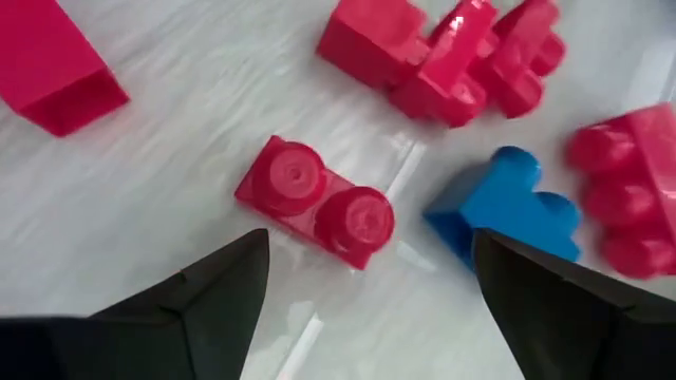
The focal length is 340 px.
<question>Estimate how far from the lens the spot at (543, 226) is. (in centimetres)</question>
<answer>The spot at (543, 226) sits about 16.4cm away.</answer>
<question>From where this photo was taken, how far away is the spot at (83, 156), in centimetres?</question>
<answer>About 14.2cm.</answer>
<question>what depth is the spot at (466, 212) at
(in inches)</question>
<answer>I'd say 6.1in.</answer>
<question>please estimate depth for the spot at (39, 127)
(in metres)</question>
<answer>Somewhere near 0.139m.</answer>
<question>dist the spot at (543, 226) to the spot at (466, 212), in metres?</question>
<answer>Estimated: 0.043m.</answer>
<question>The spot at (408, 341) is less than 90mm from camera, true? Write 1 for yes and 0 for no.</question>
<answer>0</answer>
